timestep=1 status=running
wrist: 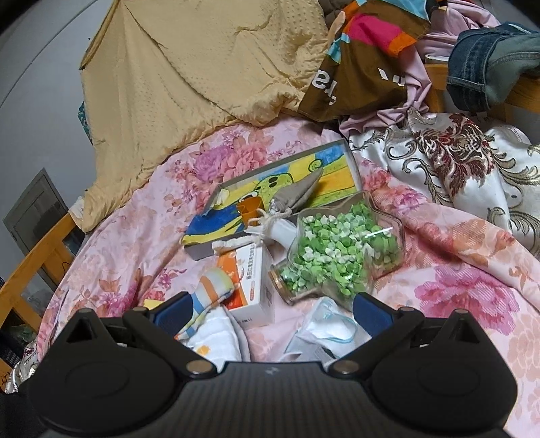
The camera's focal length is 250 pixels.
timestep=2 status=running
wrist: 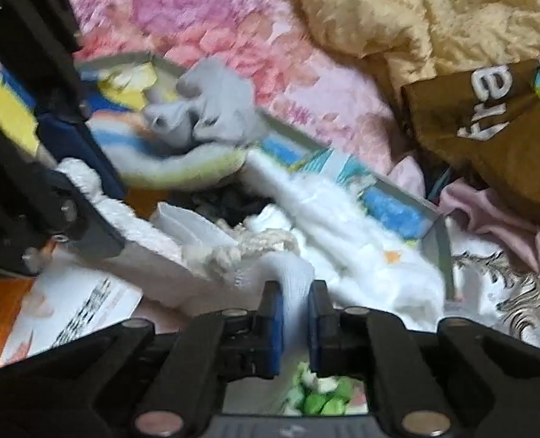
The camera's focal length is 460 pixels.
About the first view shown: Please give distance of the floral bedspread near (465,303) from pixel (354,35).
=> 57.4 cm
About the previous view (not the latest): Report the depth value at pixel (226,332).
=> Roughly 26.0 cm from the viewpoint.
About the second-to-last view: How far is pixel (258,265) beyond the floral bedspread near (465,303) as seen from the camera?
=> Estimated 15.6 cm.
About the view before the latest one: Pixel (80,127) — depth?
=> I'd say 103.4 cm.
